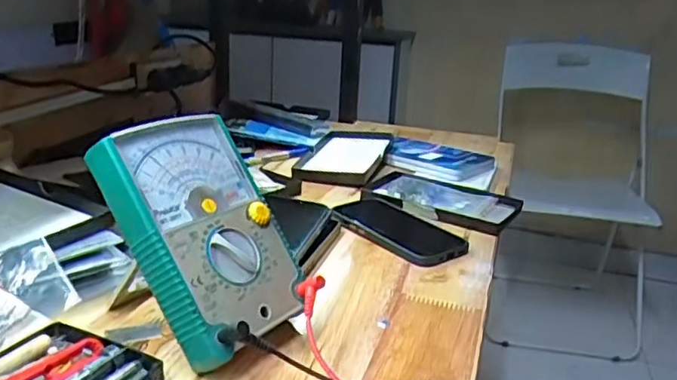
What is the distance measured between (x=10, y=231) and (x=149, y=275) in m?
0.186

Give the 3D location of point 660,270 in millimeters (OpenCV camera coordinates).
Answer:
(1070, 267, 2014)

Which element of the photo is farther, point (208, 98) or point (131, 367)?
point (208, 98)

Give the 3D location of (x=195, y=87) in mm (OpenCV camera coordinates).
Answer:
(-253, -181, 1068)

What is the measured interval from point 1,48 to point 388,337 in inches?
62.17

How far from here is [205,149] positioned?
0.462 meters

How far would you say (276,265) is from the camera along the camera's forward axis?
44.8 centimetres

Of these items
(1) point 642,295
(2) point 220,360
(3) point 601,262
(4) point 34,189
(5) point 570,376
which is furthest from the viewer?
(3) point 601,262

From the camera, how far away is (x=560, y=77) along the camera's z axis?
1896 mm

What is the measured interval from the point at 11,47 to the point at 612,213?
170.4cm

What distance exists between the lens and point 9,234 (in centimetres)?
50.2

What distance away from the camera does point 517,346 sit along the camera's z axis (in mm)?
1769

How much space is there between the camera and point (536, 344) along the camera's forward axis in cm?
178.3

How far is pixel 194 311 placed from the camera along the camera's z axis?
384mm

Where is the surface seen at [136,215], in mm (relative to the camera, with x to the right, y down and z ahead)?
(-132, 17, 396)

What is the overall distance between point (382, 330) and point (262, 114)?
2.248 ft

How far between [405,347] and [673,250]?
2.092 metres

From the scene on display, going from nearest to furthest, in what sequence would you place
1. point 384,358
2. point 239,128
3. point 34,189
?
point 384,358
point 34,189
point 239,128

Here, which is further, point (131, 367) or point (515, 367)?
point (515, 367)

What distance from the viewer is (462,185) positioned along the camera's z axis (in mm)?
796

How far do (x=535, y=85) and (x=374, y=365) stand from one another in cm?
163.5

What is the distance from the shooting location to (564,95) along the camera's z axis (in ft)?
6.579

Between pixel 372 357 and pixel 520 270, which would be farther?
pixel 520 270
